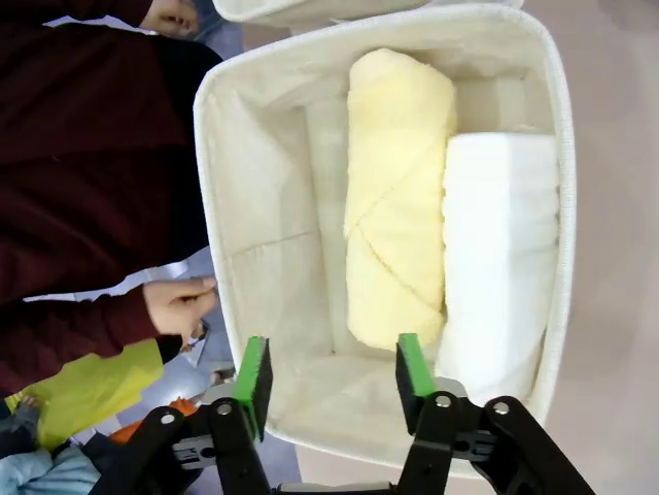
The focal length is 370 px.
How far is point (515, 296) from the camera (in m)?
0.21
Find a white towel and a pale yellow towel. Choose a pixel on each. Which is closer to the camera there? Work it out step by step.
White towel: at (498, 248), depth ≈ 21.0 cm
Pale yellow towel: at (396, 197), depth ≈ 25.2 cm
Comparison: 21.0 < 25.2
Closer to the camera: white towel
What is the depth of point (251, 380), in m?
0.12
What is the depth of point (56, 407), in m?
1.02
